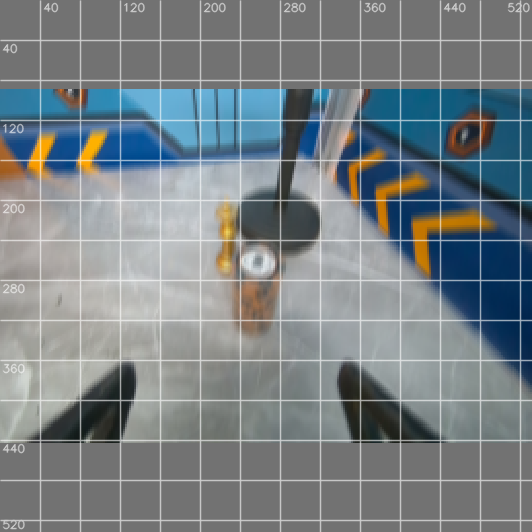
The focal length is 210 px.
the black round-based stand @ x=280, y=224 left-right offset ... Right 5 centimetres.
